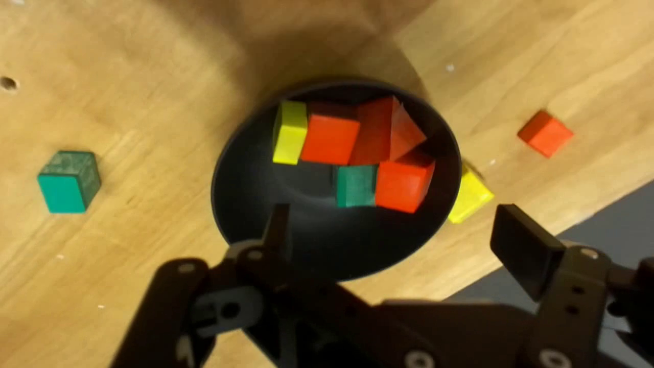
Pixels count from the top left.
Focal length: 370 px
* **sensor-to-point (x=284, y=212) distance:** 14.4 cm
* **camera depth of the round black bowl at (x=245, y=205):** 29.4 cm
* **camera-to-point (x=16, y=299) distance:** 35.4 cm
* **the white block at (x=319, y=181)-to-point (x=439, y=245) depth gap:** white block not visible
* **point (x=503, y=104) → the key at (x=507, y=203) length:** not in frame
